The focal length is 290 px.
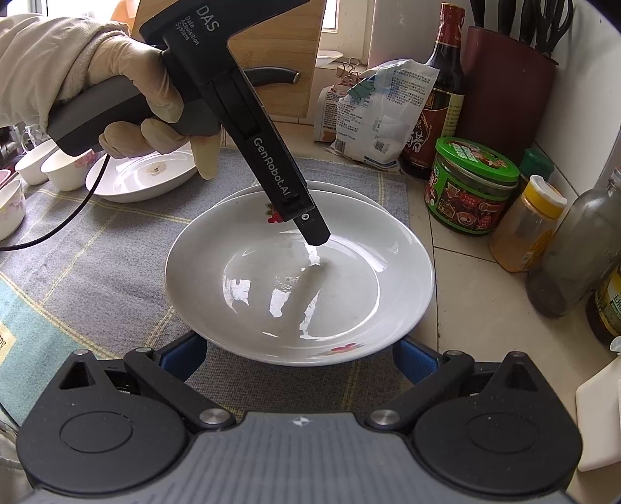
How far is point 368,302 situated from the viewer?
15.9cm

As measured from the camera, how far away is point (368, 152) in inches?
13.30

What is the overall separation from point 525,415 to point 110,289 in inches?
11.02

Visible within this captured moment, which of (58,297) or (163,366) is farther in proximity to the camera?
(58,297)

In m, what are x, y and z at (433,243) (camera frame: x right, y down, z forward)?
(0.135, -0.024, 0.271)

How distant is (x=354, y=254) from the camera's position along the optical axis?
0.602 feet

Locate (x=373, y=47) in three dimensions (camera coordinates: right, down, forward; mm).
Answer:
(110, -325, 329)

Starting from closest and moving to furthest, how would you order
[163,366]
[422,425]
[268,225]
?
[422,425]
[163,366]
[268,225]

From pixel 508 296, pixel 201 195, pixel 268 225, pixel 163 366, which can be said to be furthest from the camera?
pixel 201 195

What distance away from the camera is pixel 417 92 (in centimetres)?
26.5

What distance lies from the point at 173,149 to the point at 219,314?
0.357 ft

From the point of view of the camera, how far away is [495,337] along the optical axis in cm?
20.0

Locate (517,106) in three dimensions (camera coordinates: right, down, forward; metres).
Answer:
(0.263, -0.194, 0.235)

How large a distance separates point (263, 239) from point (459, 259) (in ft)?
0.640

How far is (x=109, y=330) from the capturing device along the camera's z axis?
191 millimetres

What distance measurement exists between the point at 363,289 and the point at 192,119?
0.478 feet

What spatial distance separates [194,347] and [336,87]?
1.285 feet

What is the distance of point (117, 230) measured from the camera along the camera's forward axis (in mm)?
268

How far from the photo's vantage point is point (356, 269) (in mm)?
175

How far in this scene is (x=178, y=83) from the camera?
0.412ft

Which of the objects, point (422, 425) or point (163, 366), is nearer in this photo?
point (422, 425)

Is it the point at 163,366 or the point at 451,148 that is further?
the point at 451,148

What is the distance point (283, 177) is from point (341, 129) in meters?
0.255
